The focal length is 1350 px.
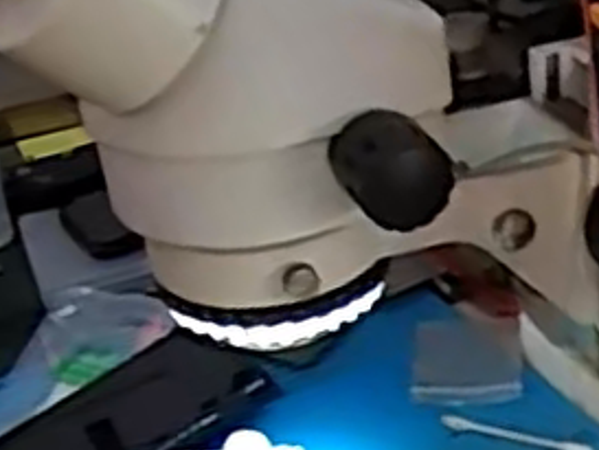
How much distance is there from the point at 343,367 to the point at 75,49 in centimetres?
29.5

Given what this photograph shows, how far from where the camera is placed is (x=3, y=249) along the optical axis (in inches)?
32.11

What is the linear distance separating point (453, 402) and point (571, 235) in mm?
150

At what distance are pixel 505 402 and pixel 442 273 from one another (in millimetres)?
110

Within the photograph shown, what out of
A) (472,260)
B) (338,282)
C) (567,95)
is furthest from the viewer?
(472,260)

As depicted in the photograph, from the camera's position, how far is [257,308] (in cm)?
46.4

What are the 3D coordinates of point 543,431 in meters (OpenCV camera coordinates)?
(0.108, 0.091, 0.589)

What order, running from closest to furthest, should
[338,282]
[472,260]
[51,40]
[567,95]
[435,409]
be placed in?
1. [51,40]
2. [338,282]
3. [567,95]
4. [435,409]
5. [472,260]

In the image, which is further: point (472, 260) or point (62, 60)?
point (472, 260)

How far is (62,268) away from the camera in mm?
756

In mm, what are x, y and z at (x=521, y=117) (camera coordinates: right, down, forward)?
(87, -42, 526)

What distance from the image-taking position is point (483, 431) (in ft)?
1.956

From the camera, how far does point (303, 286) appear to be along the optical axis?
0.460 m

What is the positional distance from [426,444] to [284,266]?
178 mm

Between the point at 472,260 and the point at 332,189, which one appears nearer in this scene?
the point at 332,189

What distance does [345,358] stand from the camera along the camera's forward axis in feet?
2.185

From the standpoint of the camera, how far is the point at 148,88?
41.3cm

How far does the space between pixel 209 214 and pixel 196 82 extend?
2.01 inches

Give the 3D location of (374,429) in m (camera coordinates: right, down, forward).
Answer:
(0.034, 0.093, 0.612)

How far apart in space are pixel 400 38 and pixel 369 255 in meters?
0.084

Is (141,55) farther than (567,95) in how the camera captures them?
No

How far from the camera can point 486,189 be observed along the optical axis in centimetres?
48.6

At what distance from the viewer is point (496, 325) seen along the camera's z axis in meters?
0.659
